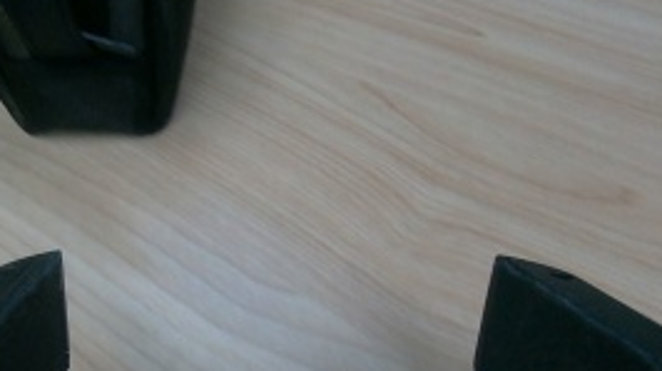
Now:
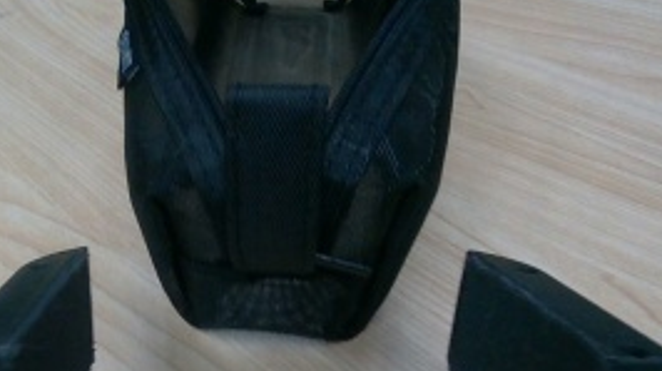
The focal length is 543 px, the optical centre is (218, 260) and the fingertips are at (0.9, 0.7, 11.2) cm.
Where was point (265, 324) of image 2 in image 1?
[82, 122]
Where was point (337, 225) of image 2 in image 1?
[103, 8]
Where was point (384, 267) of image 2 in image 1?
[158, 57]
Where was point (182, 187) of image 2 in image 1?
out of view
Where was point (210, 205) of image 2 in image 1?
out of view
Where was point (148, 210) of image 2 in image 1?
out of view
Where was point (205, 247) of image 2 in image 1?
[15, 45]
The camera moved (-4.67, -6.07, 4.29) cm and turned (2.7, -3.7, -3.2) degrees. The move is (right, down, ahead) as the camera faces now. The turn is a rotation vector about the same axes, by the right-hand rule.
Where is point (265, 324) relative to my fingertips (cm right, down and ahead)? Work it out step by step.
In image 1: (82, 122)
Lens distortion: small
Without the rotation = (82, 122) rotated by (-2.7, 3.7, 3.2) degrees = (127, 144)
Disparity in y = 144 − 324 = -180 px
Pixels from centre = 144 − 260 = -116 px
Depth = (focal length × move down − pixels from centre × move ahead) ÷ disparity = (543 × (-6.07) − (-116) × 4.29) ÷ (-180) = (-3296.01 − (-497.64)) ÷ (-180) = -2798.37 ÷ (-180) = 15.5 cm
Right of the camera = (x − centre x) × depth ÷ focal length = (265 − 218) × 15.5 ÷ 543 = 1.3 cm
Down from the camera = (y − centre y) × depth ÷ focal length = (324 − 260) × 15.5 ÷ 543 = 1.8 cm
Offset = (right, down, depth) − fingertips = (1.3, 1.8, 15.5) − (0.9, 0.7, 11.2) = (0.4, 1.1, 4.3) cm
Between the fingers? no
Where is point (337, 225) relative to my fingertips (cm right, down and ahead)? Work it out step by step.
In image 1: (103, 8)
Lens distortion: small
Without the rotation = (103, 8) rotated by (-2.7, 3.7, 3.2) degrees = (154, 36)
Disparity in y = 36 − 225 = -189 px
Pixels from centre = 36 − 260 = -224 px
Depth = (focal length × move down − pixels from centre × move ahead) ÷ disparity = (543 × (-6.07) − (-224) × 4.29) ÷ (-189) = (-3296.01 − (-960.96)) ÷ (-189) = -2335.05 ÷ (-189) = 12.4 cm
Right of the camera = (x − centre x) × depth ÷ focal length = (337 − 218) × 12.4 ÷ 543 = 2.7 cm
Down from the camera = (y − centre y) × depth ÷ focal length = (225 − 260) × 12.4 ÷ 543 = -0.8 cm
Offset = (right, down, depth) − fingertips = (2.7, -0.8, 12.4) − (0.9, 0.7, 11.2) = (1.8, -1.5, 1.2) cm
Between the fingers? no
